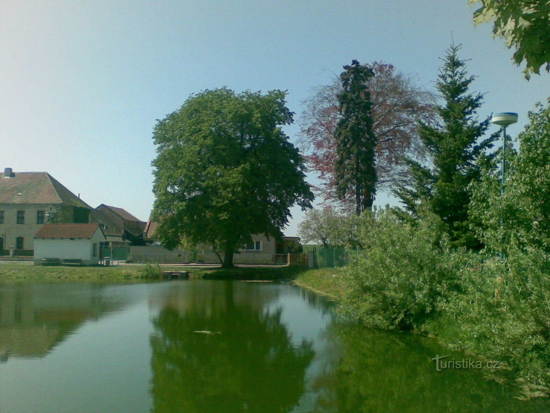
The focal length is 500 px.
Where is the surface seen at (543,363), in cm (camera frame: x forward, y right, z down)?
(908, 485, 284)

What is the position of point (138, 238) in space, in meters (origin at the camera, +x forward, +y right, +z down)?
(75.62, -20.58, 4.79)

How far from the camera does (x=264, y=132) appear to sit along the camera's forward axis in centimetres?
3803

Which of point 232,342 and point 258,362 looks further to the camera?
point 232,342

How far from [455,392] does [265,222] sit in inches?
1164

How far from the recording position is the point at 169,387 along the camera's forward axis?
935 centimetres

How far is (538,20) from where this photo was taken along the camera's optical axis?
5762mm

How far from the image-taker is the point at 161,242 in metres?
38.9

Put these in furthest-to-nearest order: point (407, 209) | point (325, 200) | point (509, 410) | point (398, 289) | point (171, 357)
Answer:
point (325, 200) → point (407, 209) → point (398, 289) → point (171, 357) → point (509, 410)

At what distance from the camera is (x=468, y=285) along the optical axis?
10.4m

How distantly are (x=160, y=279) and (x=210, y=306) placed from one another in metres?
16.6

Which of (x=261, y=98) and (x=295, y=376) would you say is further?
(x=261, y=98)

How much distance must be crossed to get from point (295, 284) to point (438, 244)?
1658cm

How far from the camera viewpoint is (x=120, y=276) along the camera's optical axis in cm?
3744

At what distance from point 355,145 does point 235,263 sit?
21900mm

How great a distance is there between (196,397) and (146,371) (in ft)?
7.15

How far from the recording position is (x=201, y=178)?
37.8 m

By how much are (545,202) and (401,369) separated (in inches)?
189

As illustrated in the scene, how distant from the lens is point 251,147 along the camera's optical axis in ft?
129

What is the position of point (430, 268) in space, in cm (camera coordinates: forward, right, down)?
(1419, 440, 174)

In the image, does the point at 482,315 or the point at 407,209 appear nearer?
the point at 482,315

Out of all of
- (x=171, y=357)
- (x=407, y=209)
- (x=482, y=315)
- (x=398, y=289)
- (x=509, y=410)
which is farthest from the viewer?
(x=407, y=209)

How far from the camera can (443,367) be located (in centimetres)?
1105
